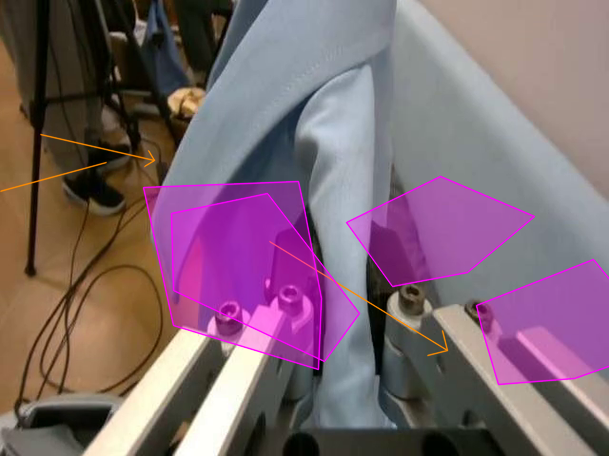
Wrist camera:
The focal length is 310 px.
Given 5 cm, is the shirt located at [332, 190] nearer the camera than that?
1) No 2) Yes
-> 1
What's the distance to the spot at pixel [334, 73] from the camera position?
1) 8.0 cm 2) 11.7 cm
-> 2
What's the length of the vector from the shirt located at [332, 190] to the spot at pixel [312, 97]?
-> 2.9 cm
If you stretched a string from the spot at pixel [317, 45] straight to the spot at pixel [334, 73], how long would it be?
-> 1.1 cm
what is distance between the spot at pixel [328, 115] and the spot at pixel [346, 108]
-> 0.7 cm
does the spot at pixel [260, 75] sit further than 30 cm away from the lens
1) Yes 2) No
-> 2
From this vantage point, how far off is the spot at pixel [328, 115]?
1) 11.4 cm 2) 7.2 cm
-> 1
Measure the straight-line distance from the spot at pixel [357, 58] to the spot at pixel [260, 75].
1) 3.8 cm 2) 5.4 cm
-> 1
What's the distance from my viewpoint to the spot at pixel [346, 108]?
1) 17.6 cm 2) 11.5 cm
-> 2
